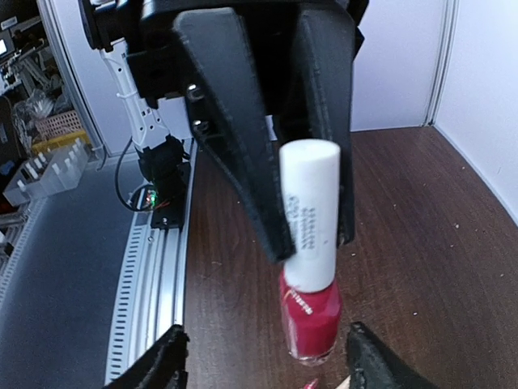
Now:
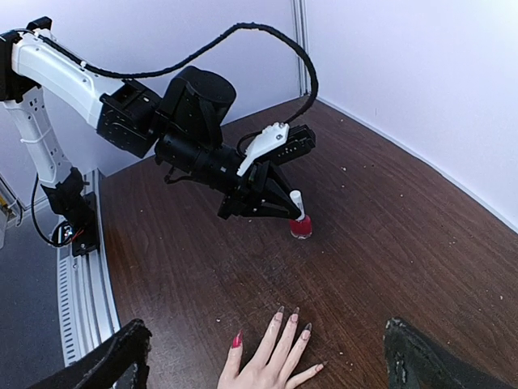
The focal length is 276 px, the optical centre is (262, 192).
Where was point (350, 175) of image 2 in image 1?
[460, 235]
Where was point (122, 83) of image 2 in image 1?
moved
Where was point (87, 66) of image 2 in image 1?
moved
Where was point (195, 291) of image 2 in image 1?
[276, 313]
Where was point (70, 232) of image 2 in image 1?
[154, 198]
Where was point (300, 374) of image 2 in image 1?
out of view
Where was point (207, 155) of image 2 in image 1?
moved
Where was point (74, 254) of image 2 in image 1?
[153, 226]
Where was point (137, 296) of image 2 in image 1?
[211, 297]
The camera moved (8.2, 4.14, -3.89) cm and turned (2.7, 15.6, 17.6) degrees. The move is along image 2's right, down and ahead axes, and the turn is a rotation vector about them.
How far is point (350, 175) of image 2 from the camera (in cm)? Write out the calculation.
Same point in image 1: (460, 235)
Lens distortion: too large to triangulate
Estimated depth ≈ 56.3 cm
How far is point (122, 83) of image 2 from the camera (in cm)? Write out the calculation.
Same point in image 1: it moved, so can't triangulate
Estimated depth ≈ 28.8 cm
